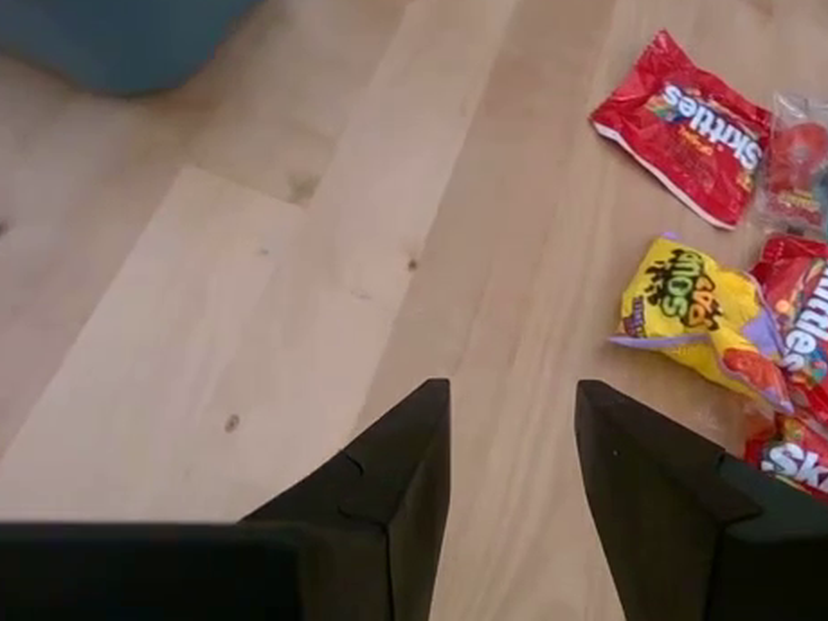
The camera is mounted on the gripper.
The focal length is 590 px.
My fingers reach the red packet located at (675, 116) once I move 8 centimeters to the right, 4 centimeters up and 19 centimeters forward.
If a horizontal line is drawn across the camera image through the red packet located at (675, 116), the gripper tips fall below it.
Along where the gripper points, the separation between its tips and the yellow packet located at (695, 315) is 11 centimeters.
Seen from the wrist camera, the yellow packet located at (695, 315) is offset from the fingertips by 7 centimeters to the right.
